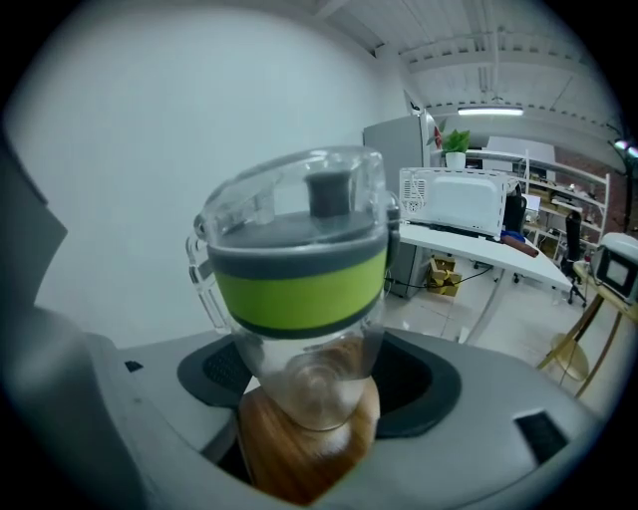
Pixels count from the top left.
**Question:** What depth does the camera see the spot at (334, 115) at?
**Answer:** The camera is separated from the spot at (334, 115) by 34.1 inches.

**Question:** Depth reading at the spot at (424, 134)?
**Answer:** The spot at (424, 134) appears at a camera distance of 28.9 inches.

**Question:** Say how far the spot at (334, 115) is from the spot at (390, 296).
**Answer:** The 3D distance between the spot at (334, 115) and the spot at (390, 296) comes to 61.8 inches.

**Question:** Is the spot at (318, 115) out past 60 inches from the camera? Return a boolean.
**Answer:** false

